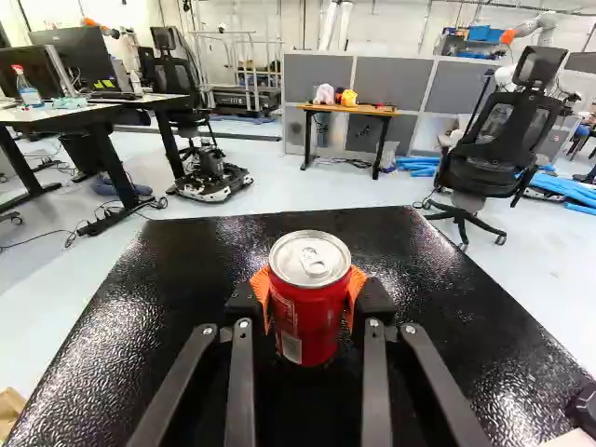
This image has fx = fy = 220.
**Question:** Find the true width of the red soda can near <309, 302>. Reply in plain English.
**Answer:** Maybe 4.8 centimetres.

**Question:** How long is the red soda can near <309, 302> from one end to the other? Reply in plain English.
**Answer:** I make the red soda can near <309, 302> about 11.0 centimetres.

